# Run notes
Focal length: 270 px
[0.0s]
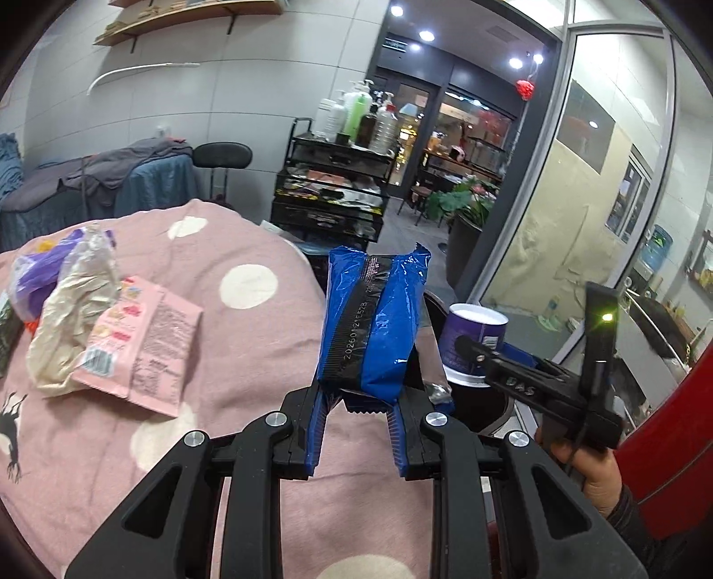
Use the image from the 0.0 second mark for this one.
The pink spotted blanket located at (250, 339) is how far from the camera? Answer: 23.9 cm.
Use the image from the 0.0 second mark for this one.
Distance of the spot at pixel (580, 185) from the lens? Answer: 121.7 cm.
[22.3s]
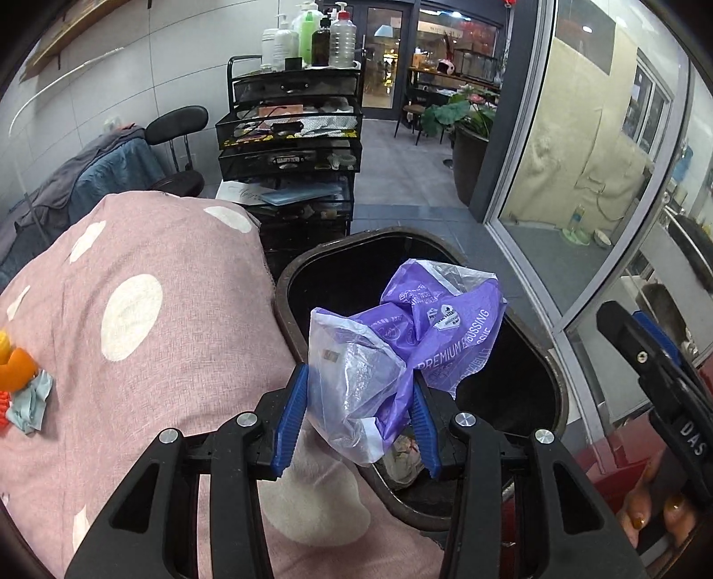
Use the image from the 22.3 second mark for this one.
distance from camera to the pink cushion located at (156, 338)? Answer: 14.4 cm.
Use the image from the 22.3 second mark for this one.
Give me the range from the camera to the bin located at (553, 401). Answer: 20.2 cm.
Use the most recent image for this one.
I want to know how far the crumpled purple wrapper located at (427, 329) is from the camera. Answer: 12.4 cm.
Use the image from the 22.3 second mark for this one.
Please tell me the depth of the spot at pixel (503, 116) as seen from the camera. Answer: 103.8 cm.
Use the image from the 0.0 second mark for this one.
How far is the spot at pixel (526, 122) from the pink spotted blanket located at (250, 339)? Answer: 178.7 cm.
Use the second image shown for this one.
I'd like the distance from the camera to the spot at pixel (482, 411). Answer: 32.6 cm.
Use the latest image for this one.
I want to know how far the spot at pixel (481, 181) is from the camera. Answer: 141.5 cm.
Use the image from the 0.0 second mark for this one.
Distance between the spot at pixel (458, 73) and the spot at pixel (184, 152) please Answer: 433.7 cm.
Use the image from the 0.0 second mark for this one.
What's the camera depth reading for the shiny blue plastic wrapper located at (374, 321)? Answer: 10.3 cm.
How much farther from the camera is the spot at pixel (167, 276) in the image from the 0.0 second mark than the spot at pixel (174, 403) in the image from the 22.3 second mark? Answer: 15.3 cm.
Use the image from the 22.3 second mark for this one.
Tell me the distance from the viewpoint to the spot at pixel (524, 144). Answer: 105.8 cm.
